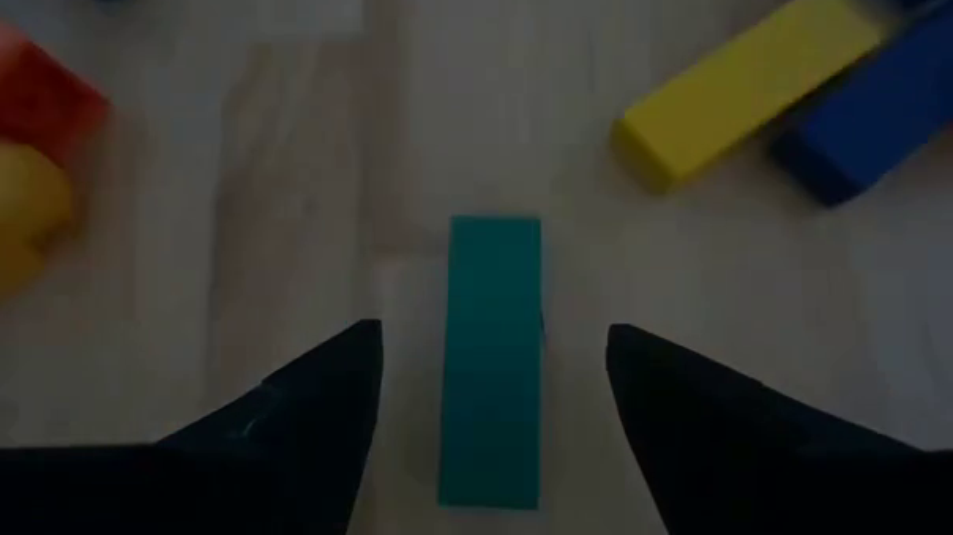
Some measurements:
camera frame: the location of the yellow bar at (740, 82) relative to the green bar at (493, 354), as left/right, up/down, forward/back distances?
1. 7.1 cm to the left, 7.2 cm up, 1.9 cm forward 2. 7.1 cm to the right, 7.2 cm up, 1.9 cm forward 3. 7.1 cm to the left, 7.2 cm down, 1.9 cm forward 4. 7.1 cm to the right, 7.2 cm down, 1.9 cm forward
2
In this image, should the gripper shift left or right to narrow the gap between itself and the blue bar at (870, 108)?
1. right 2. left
1
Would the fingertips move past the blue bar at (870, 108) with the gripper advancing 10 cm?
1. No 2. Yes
2
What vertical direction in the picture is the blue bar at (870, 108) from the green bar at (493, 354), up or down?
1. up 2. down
1
